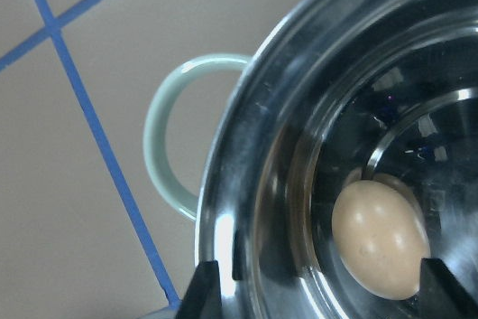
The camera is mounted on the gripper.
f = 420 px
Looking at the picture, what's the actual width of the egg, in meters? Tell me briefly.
Close to 0.056 meters.
